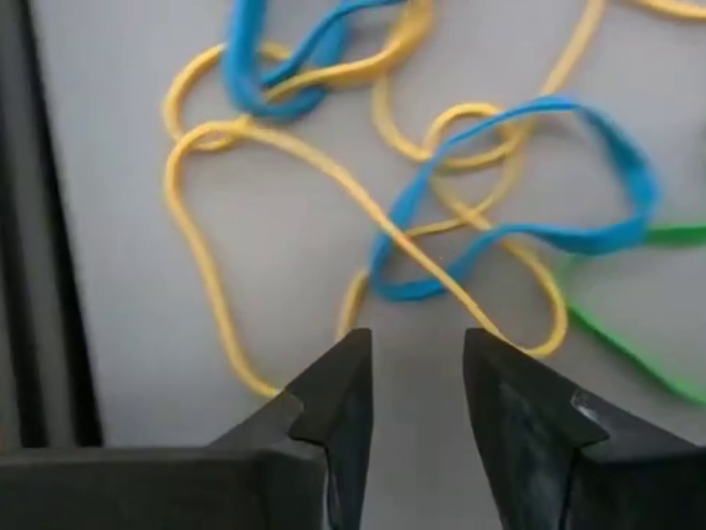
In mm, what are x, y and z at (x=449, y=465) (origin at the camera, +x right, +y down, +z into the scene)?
(24, 49, 115)

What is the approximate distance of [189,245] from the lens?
12.5cm

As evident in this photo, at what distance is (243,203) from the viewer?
124 millimetres

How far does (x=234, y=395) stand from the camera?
0.122 metres

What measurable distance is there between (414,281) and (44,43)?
11.9 centimetres

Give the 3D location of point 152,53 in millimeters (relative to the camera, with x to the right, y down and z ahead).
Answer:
(-53, -56, 128)

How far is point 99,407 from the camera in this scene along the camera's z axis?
0.125 meters

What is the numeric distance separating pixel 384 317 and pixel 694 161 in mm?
83

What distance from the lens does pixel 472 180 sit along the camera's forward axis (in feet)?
0.381

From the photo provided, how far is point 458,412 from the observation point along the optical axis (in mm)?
115

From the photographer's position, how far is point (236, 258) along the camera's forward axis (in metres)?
0.124

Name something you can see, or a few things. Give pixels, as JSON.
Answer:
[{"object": "blue band", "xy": [531, 175]}, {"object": "yellow band", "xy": [414, 253]}]

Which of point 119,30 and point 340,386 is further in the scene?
point 119,30

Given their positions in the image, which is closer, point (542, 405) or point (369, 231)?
point (542, 405)

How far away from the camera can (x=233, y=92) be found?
4.78 inches

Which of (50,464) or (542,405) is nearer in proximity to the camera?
(50,464)

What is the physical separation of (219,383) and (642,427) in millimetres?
96

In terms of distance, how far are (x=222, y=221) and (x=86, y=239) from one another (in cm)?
3.8
